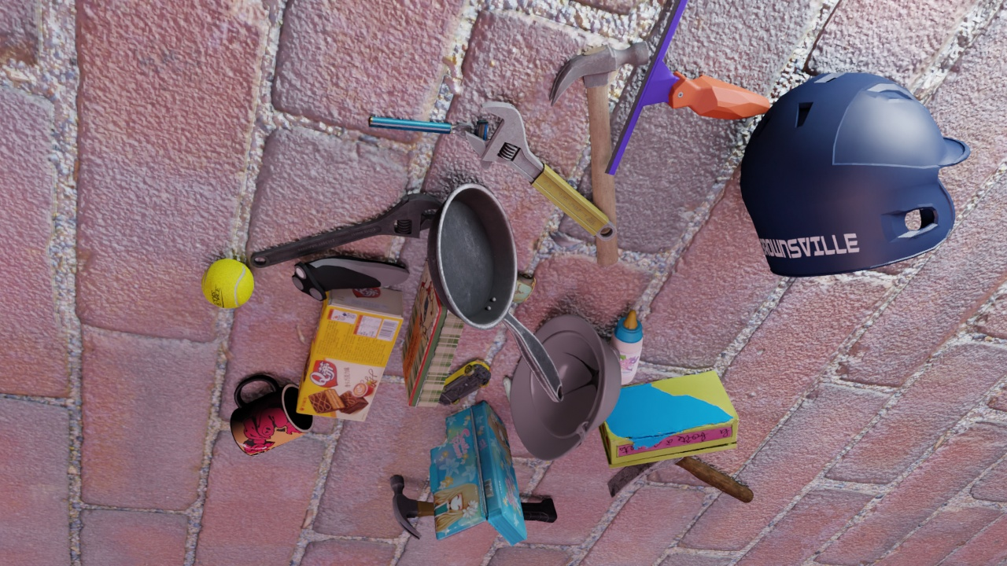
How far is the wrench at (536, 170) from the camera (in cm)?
92.4
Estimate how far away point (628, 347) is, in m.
1.12
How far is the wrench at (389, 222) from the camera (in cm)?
96.4
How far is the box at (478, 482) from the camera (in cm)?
117.9
